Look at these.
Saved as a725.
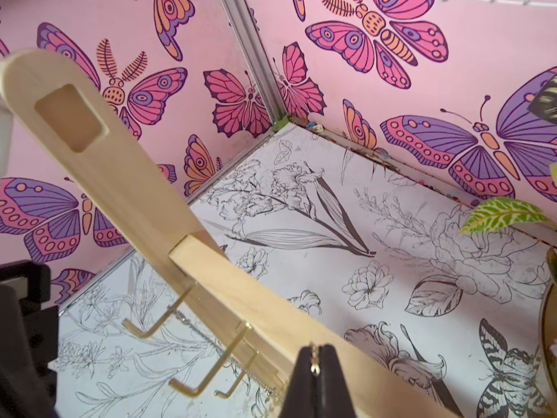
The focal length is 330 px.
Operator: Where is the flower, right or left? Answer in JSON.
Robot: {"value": "right"}
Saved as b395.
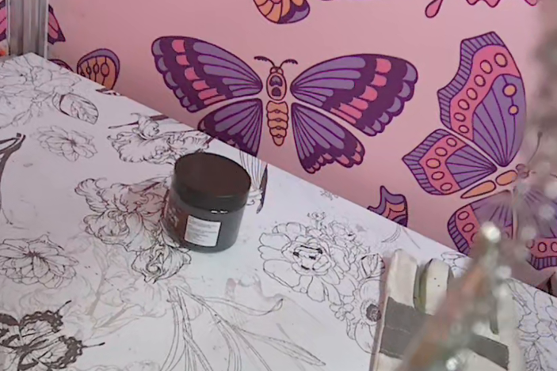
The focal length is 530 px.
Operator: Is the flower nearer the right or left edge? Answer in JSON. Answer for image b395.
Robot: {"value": "left"}
